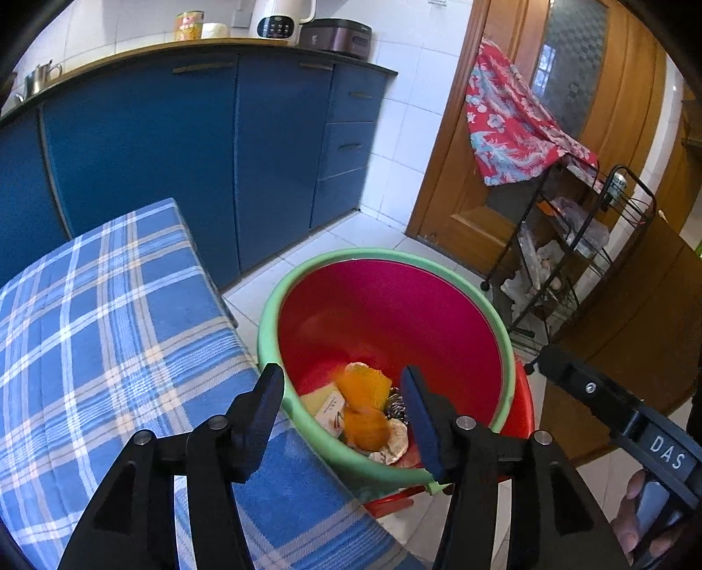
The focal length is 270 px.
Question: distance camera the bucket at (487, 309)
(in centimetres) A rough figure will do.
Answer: 27 cm

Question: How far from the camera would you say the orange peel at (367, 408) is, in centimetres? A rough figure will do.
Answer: 38 cm

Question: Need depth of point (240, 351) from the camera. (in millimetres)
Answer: 171 mm

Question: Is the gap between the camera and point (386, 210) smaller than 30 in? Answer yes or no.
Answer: no

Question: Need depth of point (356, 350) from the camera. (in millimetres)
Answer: 424 mm

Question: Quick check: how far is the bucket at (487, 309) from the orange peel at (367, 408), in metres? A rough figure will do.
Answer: 0.22 m

